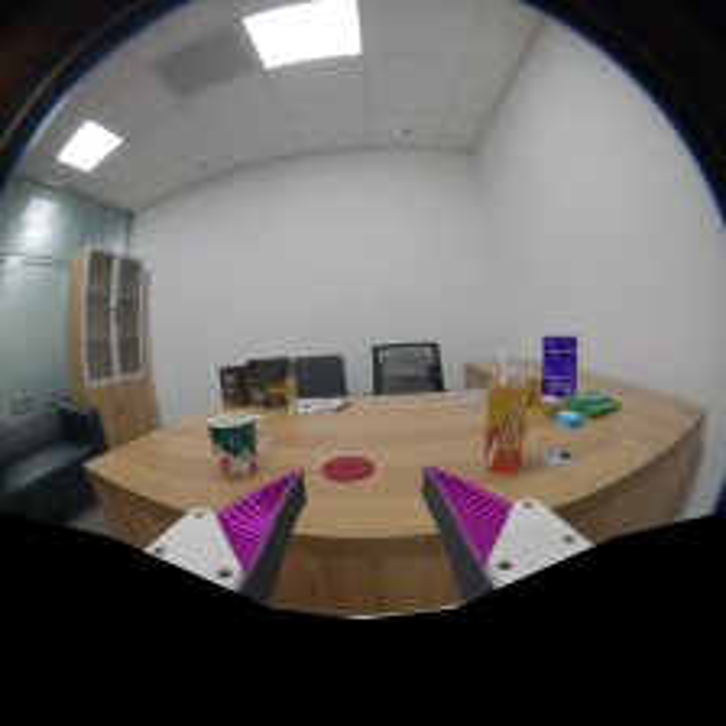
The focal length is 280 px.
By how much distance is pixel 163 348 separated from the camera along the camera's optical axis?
210.4 cm

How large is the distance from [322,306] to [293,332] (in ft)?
0.953

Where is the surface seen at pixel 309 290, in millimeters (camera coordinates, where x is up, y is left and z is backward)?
(527, 408, -2021)

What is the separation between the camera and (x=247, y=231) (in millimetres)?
1986

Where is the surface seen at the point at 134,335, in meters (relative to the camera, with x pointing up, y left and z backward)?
(0.242, 2.150, -1.966)

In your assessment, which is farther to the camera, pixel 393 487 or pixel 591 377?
pixel 591 377

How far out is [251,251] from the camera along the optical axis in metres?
2.002

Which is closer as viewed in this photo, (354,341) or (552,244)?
(552,244)

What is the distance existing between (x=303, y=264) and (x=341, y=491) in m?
1.916

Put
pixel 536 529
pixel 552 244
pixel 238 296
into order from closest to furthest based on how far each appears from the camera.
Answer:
pixel 536 529 < pixel 552 244 < pixel 238 296

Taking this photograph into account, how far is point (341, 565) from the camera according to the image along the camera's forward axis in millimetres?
969

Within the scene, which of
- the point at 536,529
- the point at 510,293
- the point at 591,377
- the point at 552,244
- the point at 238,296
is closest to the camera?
the point at 536,529

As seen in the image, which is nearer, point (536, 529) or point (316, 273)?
point (536, 529)

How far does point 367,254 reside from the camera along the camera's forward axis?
1.986m

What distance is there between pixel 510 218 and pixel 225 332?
232.6 cm

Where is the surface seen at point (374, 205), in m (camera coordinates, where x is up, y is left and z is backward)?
(1.197, -0.073, -1.948)

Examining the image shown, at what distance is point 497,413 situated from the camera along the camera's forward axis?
0.377 m

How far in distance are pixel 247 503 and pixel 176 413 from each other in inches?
105.96

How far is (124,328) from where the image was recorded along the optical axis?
183.4 centimetres

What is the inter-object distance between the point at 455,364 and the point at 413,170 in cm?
162.2

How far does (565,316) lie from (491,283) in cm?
83.4

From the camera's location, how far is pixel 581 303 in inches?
42.33

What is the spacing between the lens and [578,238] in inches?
38.42
